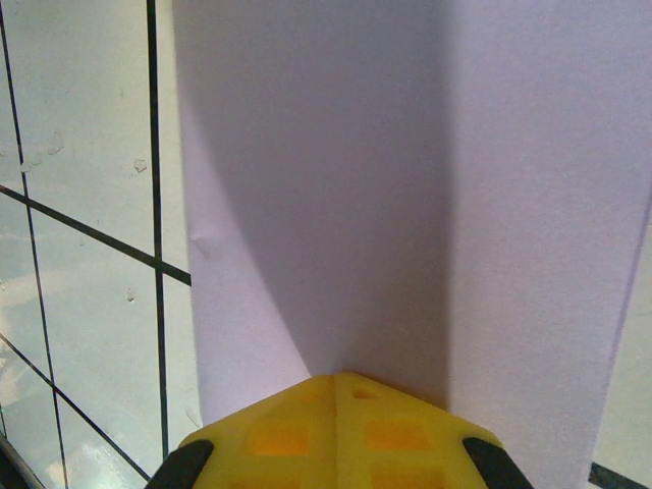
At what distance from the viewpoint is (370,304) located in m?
0.084

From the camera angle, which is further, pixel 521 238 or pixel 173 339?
pixel 173 339

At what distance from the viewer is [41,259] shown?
184 millimetres

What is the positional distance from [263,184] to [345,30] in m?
0.037

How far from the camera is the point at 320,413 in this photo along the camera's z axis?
0.236 feet

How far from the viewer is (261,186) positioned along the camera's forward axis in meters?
0.095

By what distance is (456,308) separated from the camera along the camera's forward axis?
73 millimetres

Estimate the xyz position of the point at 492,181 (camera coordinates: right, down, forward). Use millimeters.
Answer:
(27, -11, 65)

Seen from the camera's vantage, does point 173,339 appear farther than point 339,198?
Yes

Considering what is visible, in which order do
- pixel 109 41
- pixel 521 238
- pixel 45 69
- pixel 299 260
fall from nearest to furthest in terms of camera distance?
pixel 521 238
pixel 299 260
pixel 109 41
pixel 45 69

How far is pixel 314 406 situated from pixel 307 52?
6.9 centimetres

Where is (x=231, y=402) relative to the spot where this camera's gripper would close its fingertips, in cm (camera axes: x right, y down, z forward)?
(-3.0, 1.2, 2.8)

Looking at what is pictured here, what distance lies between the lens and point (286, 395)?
7.9cm

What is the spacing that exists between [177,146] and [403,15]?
0.227ft

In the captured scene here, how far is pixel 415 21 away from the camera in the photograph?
6.7cm

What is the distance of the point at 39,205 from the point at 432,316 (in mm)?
177

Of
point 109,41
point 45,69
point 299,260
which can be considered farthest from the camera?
point 45,69

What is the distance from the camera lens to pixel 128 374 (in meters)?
0.157

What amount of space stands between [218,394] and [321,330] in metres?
0.051

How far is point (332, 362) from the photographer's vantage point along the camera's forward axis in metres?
0.094

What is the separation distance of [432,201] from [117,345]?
0.140 m

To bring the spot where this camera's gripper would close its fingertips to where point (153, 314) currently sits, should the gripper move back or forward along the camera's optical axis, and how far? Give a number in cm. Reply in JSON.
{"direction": "forward", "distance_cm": 4.3}

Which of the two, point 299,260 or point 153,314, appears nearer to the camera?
point 299,260

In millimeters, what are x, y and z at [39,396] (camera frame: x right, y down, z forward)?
(-166, 86, 231)

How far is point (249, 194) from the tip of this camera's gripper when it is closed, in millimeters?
52

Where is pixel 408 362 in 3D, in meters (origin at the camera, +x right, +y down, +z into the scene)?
(0.017, 0.023, 0.082)

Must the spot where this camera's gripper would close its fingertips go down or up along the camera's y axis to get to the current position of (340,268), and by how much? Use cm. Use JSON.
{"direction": "up", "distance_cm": 3.0}
